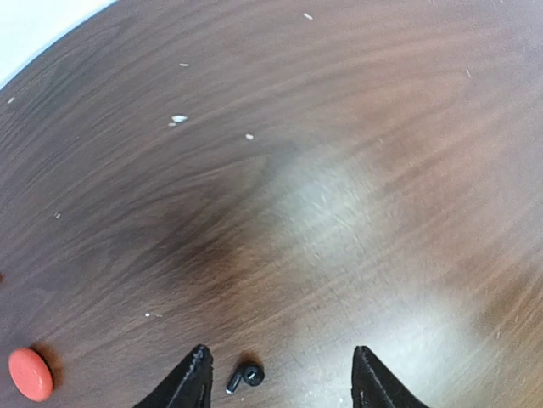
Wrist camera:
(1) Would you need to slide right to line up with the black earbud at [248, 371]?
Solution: No.
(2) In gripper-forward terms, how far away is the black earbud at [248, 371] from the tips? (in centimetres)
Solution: Roughly 4.8 cm.
